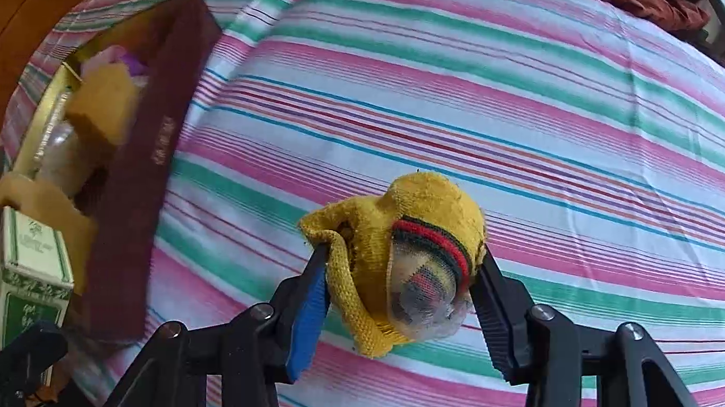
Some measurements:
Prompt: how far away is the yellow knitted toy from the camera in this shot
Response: Close to 3.8 inches.

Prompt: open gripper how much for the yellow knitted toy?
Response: roughly 2.2 inches

